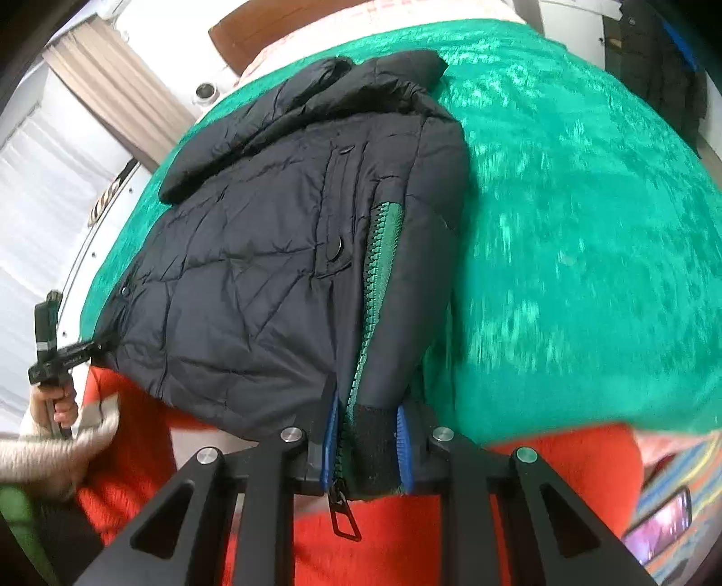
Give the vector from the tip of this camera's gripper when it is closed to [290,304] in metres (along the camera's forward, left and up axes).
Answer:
(0.023, 0.042, 0.040)

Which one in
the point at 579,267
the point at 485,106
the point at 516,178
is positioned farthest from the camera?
the point at 485,106

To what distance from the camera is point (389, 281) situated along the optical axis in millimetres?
121

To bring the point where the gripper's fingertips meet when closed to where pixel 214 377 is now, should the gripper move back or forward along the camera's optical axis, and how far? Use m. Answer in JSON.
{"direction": "forward", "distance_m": 0.031}

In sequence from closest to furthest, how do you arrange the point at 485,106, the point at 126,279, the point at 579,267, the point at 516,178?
the point at 579,267, the point at 516,178, the point at 485,106, the point at 126,279

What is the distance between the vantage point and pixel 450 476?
6.0cm

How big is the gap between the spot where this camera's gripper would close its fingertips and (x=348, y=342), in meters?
0.03

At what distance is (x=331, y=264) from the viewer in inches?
6.06

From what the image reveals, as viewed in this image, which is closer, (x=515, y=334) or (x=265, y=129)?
(x=515, y=334)

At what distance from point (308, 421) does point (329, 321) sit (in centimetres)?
6.5

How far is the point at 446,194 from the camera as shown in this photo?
0.503 ft

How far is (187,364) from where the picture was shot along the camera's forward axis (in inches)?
6.80

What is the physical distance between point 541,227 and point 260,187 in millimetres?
230

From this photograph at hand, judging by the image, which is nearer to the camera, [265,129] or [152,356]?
[152,356]

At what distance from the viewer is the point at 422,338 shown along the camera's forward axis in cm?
11.4

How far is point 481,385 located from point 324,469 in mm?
97

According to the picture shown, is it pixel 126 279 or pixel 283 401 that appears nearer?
pixel 283 401

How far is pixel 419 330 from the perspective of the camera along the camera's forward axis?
0.11 meters

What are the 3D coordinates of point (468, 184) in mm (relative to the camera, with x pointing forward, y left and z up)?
(185, -77, 94)

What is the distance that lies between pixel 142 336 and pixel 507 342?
315 mm

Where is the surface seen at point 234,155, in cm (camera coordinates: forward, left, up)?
(30.4, 17.4, 20.7)

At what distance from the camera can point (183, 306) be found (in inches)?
7.75

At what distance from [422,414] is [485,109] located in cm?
31.4

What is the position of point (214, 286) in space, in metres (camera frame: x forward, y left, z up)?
(0.187, 0.112, 0.017)

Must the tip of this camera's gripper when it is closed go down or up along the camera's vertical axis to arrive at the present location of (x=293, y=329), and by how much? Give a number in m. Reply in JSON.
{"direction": "up", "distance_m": 0.026}

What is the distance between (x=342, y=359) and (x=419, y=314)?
0.04 m

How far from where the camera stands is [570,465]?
0.321 ft
